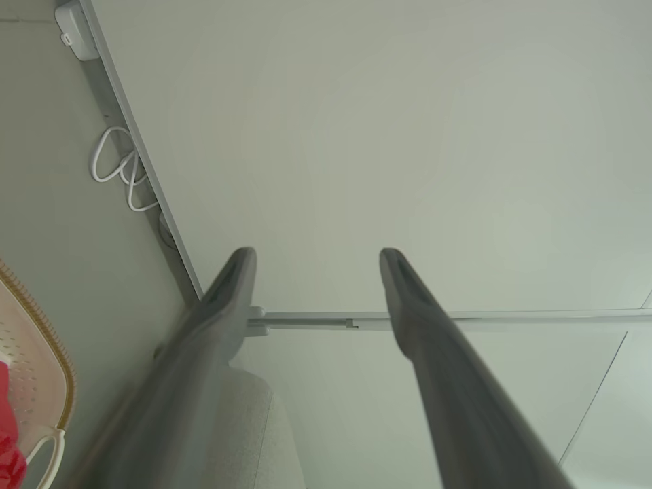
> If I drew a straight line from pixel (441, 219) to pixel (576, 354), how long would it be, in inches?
Approximately 24.1 inches.
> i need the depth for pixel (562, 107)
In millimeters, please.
Approximately 581 millimeters.
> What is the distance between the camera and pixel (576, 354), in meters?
Approximately 0.922 meters.
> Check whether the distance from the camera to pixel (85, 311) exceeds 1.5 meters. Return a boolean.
False
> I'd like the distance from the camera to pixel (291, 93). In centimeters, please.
Approximately 61.1 centimeters.
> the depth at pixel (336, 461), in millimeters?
Approximately 1398 millimeters.
